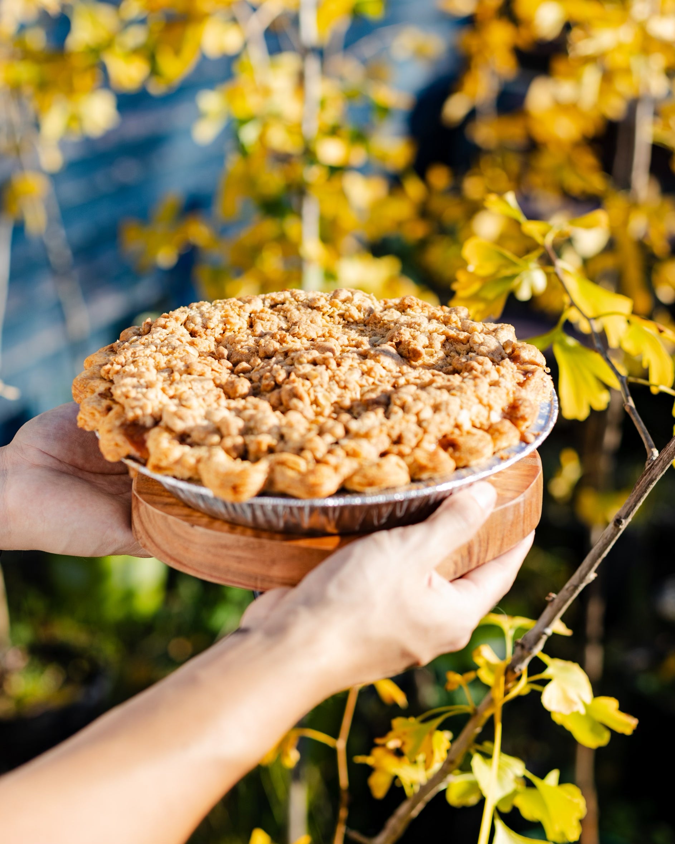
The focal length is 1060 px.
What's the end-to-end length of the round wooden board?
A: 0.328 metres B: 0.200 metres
B
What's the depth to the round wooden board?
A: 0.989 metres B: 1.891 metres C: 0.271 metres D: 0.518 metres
D
